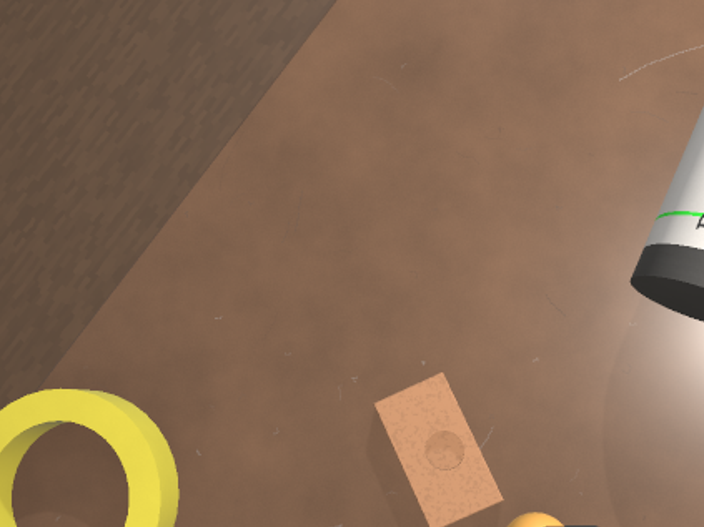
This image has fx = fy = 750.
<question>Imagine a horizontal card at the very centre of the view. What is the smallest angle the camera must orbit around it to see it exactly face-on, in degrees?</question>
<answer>Roughly 13 degrees</answer>
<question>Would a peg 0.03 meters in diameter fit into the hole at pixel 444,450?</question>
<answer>Nope</answer>
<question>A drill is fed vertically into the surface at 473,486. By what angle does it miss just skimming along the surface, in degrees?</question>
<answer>Roughly 90 degrees</answer>
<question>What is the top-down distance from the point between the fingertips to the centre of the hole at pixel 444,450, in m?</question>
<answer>Roughly 0.01 meters</answer>
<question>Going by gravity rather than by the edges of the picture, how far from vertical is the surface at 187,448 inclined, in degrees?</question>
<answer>Roughly 90 degrees</answer>
